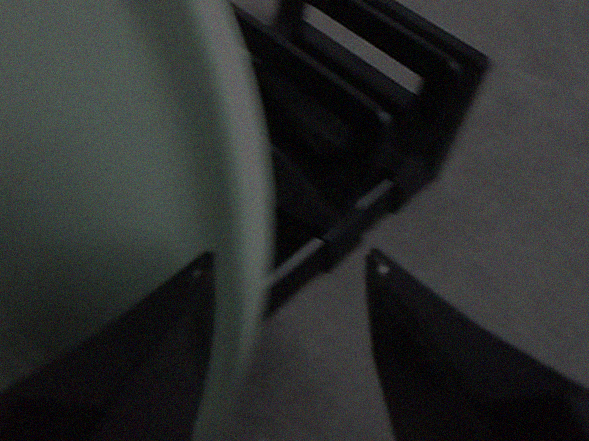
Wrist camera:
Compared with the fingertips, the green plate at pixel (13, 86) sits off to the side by three inches to the left.
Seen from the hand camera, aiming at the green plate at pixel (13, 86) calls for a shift up.
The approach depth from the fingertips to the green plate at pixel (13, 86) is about three inches.
